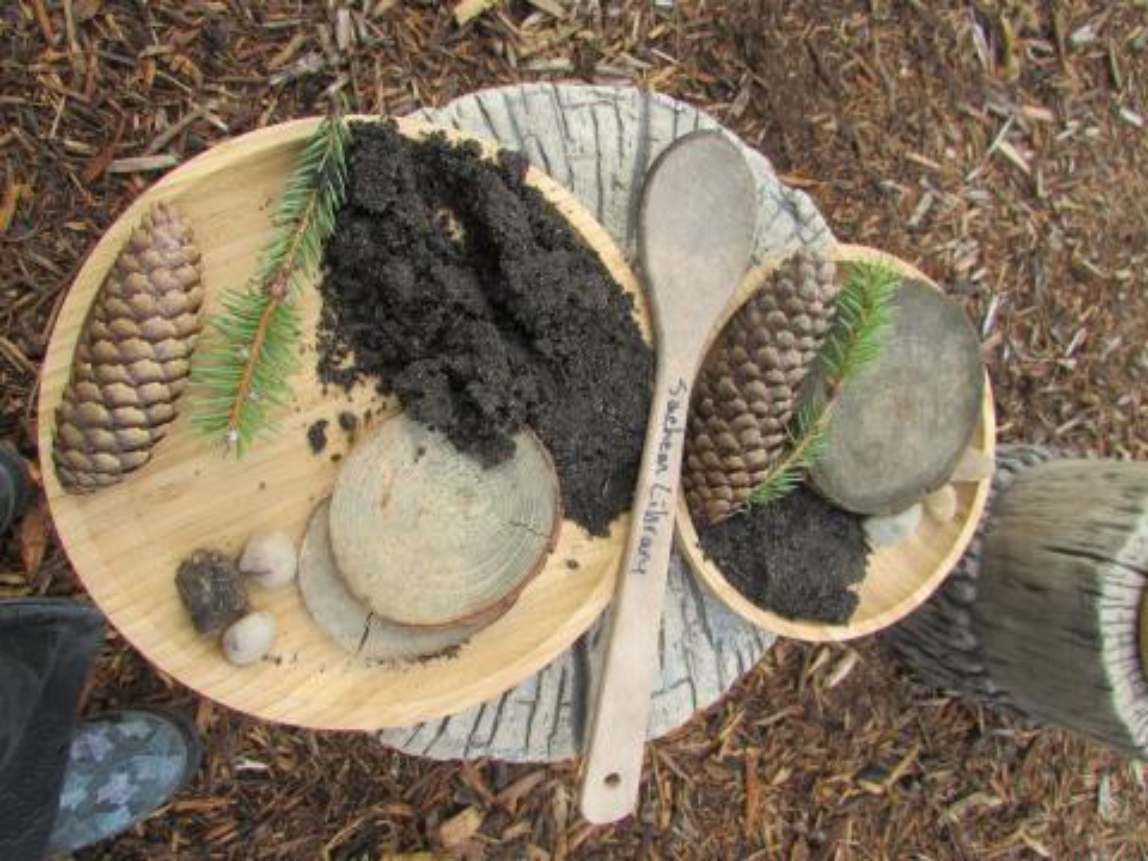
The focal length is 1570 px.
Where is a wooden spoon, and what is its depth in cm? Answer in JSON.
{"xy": [682, 319], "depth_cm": 76.2}
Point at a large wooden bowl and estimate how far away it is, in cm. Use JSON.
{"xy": [283, 493], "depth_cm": 73.1}
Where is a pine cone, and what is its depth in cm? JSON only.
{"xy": [132, 357], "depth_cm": 68.4}
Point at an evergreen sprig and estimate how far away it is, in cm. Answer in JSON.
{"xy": [271, 300], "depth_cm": 69.9}
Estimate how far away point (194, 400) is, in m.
0.72
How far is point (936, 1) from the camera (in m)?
1.09
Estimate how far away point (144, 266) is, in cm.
68.7
